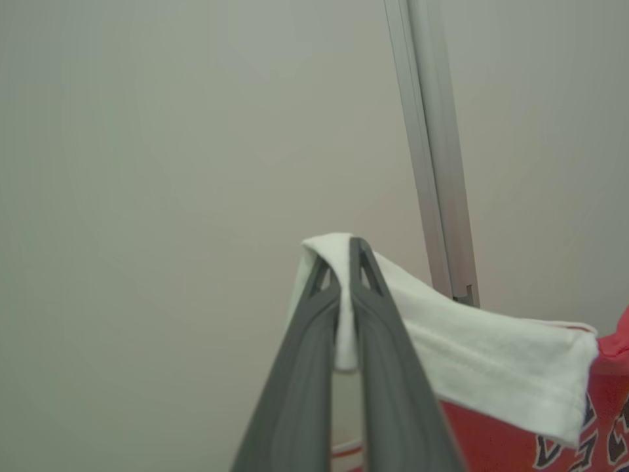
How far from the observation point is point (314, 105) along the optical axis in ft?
1.152

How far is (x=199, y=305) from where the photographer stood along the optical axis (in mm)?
365

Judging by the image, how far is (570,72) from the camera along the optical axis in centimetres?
37.8

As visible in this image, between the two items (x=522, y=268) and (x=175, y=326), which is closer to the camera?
(x=175, y=326)

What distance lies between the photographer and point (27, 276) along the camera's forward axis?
0.339m

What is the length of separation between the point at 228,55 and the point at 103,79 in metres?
0.122

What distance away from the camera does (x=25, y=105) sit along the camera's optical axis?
1.045ft

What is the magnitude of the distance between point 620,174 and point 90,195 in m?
0.678

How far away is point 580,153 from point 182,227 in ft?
1.711

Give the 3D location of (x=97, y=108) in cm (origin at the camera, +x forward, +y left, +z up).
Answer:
(32.7, 21.0, 12.4)

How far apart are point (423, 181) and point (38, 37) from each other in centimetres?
42.0

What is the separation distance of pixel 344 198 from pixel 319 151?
61 millimetres

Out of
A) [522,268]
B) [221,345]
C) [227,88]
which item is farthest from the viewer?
[522,268]

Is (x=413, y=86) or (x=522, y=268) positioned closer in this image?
(x=413, y=86)

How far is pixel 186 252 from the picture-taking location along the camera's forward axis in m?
0.355

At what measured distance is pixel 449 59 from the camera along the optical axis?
36.4 cm

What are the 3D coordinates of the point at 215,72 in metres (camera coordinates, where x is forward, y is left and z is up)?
(0.335, 0.101, 0.168)

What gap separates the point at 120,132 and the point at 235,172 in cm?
11.4

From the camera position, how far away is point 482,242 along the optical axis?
402 millimetres

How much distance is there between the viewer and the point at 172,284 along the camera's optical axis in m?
0.358

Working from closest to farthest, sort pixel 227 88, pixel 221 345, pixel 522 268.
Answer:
pixel 227 88, pixel 221 345, pixel 522 268

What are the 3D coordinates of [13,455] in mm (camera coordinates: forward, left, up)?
(364, 327, -238)
